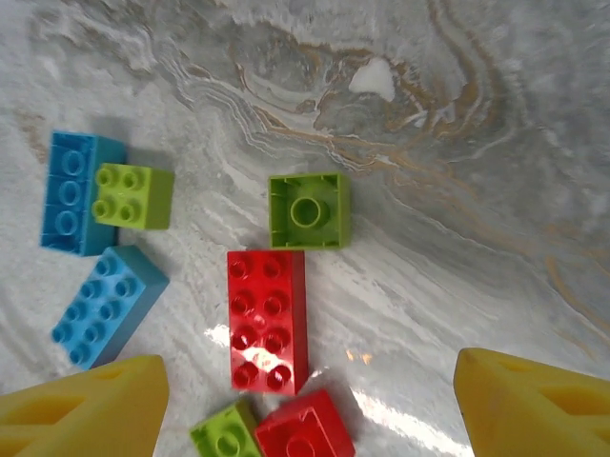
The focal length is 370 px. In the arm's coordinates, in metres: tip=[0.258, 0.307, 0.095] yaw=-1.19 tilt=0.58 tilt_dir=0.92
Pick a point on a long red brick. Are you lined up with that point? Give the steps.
Long red brick: at (267, 319)
Where the gripper would land: (366, 313)
Offset right in the image ≈ -0.040 m
Offset up in the image ≈ -0.001 m
Image right, in the arm's axes = (cos(yaw), sin(yaw)) = (cos(-1.19), sin(-1.19)) = (0.372, -0.928)
Image up, in the arm's axes = (-sin(yaw), cos(yaw)) = (0.928, 0.372)
Move = offset right × image right + offset up × image up = -0.040 × (0.372, -0.928) + (-0.001) × (0.928, 0.372) = (-0.016, 0.037) m
Goal = tip + move = (0.258, 0.307) + (-0.016, 0.037) = (0.242, 0.344) m
Length of the move = √((-0.016)² + 0.037²) = 0.040 m
Lined up (within 0.02 m)? 0.040 ≥ 0.02, so no
